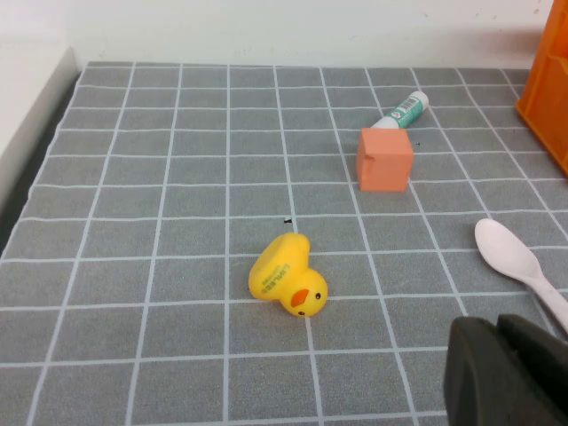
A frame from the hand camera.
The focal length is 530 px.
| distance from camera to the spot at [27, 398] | 11.2 in. |
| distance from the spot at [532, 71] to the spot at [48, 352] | 18.3 in. |
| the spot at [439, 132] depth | 19.6 in. |
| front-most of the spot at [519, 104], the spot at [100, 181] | The spot at [100, 181]. |
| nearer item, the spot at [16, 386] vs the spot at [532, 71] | The spot at [16, 386]. |
